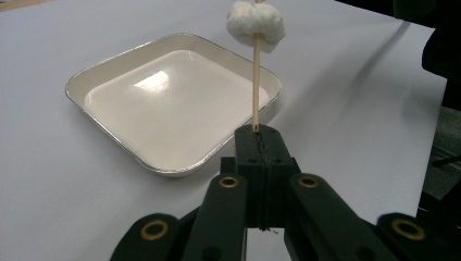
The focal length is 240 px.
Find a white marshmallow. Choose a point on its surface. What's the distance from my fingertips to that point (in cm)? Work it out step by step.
Where the fingertips would meet: at (252, 144), depth ≈ 11.2 cm
White marshmallow: at (254, 19), depth ≈ 11.7 cm
Forward = object depth - fingertip depth = 11.7 - 11.2 = 0.5 cm
Right of the fingertips ≈ 0.2 cm
Down from the fingertips ≈ -6.2 cm
Distance = √(forward² + right² + down²) = √(0.5² + 0.2² + (-6.2)²) = 6.2 cm
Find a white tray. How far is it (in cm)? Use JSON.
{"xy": [163, 95], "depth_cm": 22.3}
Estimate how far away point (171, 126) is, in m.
0.197
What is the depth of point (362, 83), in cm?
26.7
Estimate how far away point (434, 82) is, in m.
0.281
